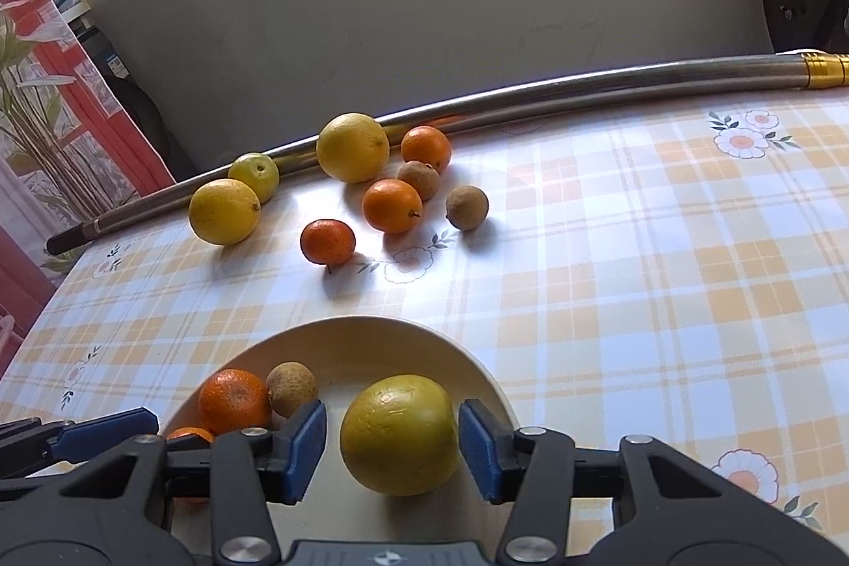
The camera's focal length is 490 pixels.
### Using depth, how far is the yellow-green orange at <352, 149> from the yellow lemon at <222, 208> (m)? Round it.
approximately 0.11 m

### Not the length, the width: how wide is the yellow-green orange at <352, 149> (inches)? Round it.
approximately 2 in

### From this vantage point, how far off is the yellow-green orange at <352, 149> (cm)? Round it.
approximately 35 cm

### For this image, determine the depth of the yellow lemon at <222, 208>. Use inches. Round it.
approximately 15 in

